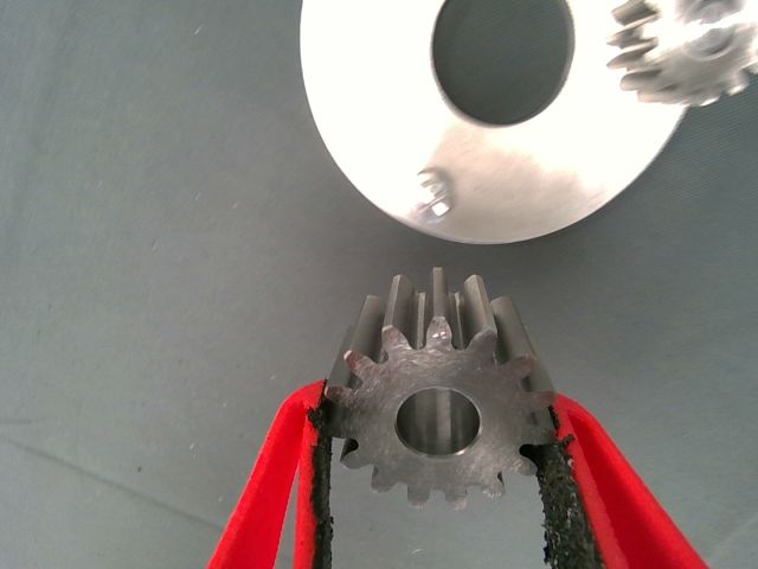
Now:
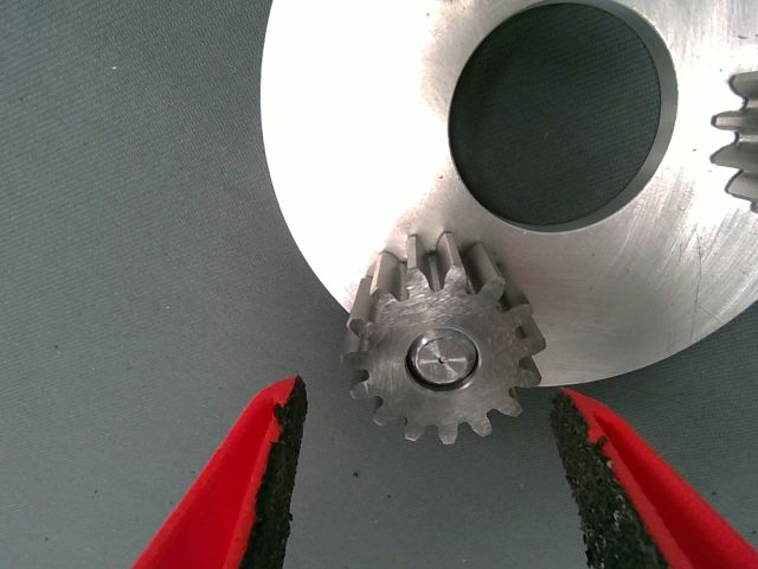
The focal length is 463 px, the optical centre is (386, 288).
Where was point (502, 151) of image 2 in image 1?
[468, 71]
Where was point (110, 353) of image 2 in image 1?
[191, 247]
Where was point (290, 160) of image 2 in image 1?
[323, 85]
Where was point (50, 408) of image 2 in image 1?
[145, 295]
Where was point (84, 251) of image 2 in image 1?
[172, 167]
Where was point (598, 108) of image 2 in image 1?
[531, 36]
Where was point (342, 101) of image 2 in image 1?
[357, 40]
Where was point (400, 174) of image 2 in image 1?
[399, 90]
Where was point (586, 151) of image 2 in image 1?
[525, 67]
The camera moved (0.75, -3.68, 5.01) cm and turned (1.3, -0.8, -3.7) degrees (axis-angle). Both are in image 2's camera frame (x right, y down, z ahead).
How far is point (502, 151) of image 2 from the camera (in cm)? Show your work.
Match in image 1: (468, 71)
Lens distortion: small
With the camera's turn undone = (468, 71) rotated by (-1.3, 0.8, 3.7) degrees = (487, 89)
Shift in y = 89 − 151 = -62 px
Pixels from centre = 89 − 288 = -199 px
Depth = (focal length × move down − pixels from centre × move ahead) ÷ shift = (463 × (-3.68) − (-199) × 5.01) ÷ (-62) = (-1703.84 − (-996.99)) ÷ (-62) = -706.85 ÷ (-62) = 11.4 cm
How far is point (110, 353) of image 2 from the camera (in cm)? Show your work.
Match in image 1: (191, 247)
Lens distortion: small
With the camera's turn undone = (191, 247) rotated by (-1.3, 0.8, 3.7) degrees = (202, 246)
Shift in y = 246 − 353 = -107 px
Pixels from centre = 246 − 288 = -42 px
Depth = (focal length × move down − pixels from centre × move ahead) ÷ shift = (463 × (-3.68) − (-42) × 5.01) ÷ (-107) = (-1703.84 − (-210.42)) ÷ (-107) = -1493.42 ÷ (-107) = 14.0 cm
